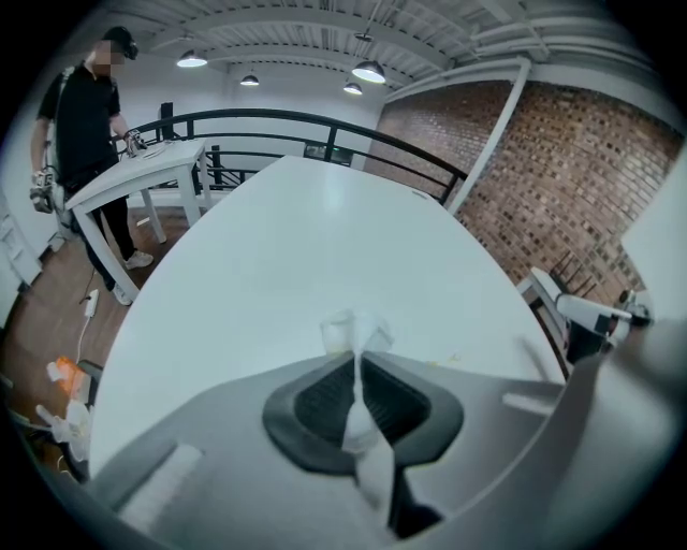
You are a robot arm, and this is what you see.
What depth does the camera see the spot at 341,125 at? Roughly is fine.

106 cm

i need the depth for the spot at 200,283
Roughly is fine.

11 cm

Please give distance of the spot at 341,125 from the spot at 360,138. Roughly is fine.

470 cm

